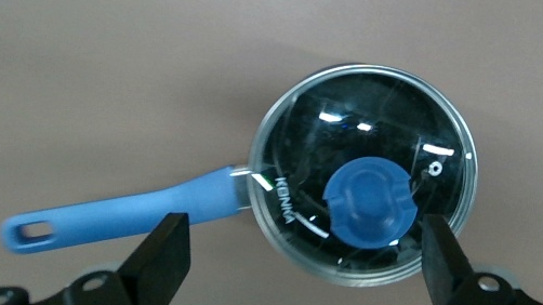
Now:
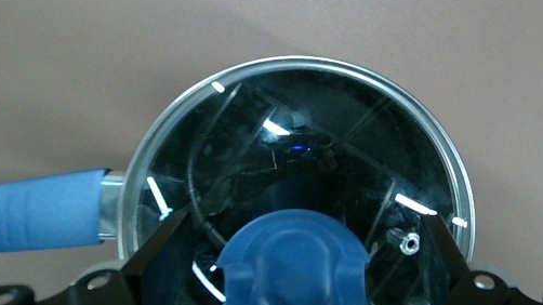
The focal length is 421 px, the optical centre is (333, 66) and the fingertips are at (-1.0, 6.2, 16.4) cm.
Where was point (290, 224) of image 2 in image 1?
[360, 167]
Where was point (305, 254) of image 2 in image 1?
[372, 183]
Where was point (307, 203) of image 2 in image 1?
[366, 154]
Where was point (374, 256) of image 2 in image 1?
[417, 190]
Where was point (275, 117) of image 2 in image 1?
[331, 107]
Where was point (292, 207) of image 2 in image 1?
[358, 157]
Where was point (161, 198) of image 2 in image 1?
[263, 180]
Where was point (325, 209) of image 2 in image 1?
[378, 155]
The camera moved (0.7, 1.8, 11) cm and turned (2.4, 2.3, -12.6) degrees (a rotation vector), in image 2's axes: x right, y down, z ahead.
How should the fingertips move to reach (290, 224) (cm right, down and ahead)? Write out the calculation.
Same point in image 1: (360, 167)
Lens distortion: small
With the camera's turn undone = (360, 167) rotated by (-2.4, -2.3, 12.6) degrees = (319, 187)
Disparity in y = 187 − 224 = -37 px
Pixels from centre = 187 − 66 = 121 px
Depth = (focal length × move down − pixels from centre × move ahead) ÷ disparity = (421 × 1.8 − 121 × 11) ÷ (-37) = (757.8 − 1331) ÷ (-37) = -573.2 ÷ (-37) = 15.5 cm
Right of the camera = (x − centre x) × depth ÷ focal length = (290 − 333) × 15.5 ÷ 421 = -1.6 cm
Down from the camera = (y − centre y) × depth ÷ focal length = (224 − 66) × 15.5 ÷ 421 = 5.8 cm
From the fingertips = (right, down, depth) − fingertips = (-1.6, 5.8, 15.5) − (-1.0, 6.2, 16.4) = (-0.6, -0.4, -0.9) cm
Between the fingers? yes
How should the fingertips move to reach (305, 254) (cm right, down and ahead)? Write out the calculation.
Same point in image 1: (372, 183)
Lens distortion: small
With the camera's turn undone = (372, 183) rotated by (-2.4, -2.3, 12.6) degrees = (327, 206)
Disparity in y = 206 − 254 = -48 px
Pixels from centre = 206 − 66 = 140 px
Depth = (focal length × move down − pixels from centre × move ahead) ÷ disparity = (421 × 1.8 − 140 × 11) ÷ (-48) = (757.8 − 1540) ÷ (-48) = -782.2 ÷ (-48) = 16.3 cm
Right of the camera = (x − centre x) × depth ÷ focal length = (305 − 333) × 16.3 ÷ 421 = -1.1 cm
Down from the camera = (y − centre y) × depth ÷ focal length = (254 − 66) × 16.3 ÷ 421 = 7.3 cm
From the fingertips = (right, down, depth) − fingertips = (-1.1, 7.3, 16.3) − (-1.0, 6.2, 16.4) = (-0.1, 1.1, -0.1) cm
Between the fingers? maybe
